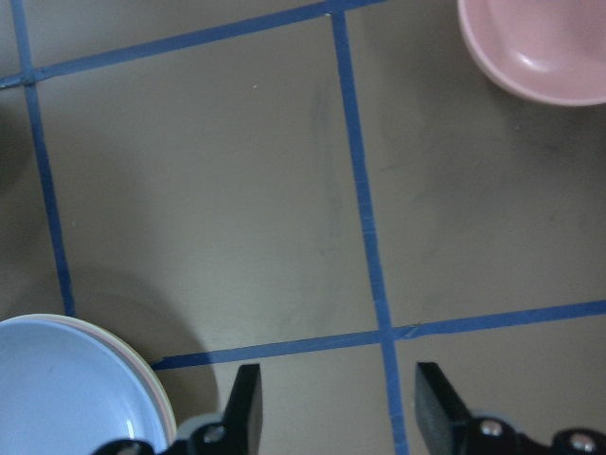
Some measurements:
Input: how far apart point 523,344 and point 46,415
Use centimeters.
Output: 37.4 centimeters
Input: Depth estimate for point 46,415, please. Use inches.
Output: 13.9 inches
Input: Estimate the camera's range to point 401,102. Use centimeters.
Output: 30.9 centimeters
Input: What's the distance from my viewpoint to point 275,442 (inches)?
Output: 13.3 inches
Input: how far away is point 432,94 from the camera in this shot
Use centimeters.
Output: 30.6 centimeters
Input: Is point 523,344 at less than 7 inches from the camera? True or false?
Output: False
